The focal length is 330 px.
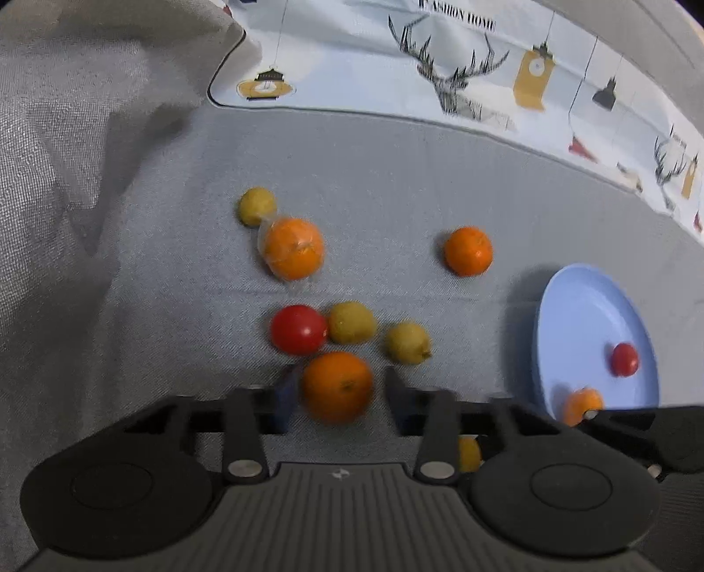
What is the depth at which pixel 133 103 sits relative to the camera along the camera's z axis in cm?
12.5

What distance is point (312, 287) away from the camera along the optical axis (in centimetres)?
21.5

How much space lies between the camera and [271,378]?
183 mm

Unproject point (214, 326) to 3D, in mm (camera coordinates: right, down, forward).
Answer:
(-79, 20, 189)

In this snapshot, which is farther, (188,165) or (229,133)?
(229,133)

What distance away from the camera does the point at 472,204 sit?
0.283 m

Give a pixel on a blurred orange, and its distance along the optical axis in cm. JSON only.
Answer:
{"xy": [337, 387], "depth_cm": 14.2}

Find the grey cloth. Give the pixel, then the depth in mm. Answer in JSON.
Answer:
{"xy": [132, 308], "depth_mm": 176}

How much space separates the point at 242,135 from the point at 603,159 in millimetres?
593

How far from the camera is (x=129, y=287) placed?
18.0cm

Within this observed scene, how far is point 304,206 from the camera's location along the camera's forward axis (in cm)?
24.2

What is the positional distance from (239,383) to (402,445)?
0.342 feet

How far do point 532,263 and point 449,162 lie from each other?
0.130 m

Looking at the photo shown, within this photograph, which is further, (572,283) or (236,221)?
(572,283)

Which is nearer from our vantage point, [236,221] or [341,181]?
[236,221]

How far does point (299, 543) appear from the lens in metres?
0.041

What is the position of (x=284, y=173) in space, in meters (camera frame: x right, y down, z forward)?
(-0.049, -0.100, 0.254)

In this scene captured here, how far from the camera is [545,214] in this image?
0.997 ft

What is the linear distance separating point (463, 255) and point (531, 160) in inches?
9.38
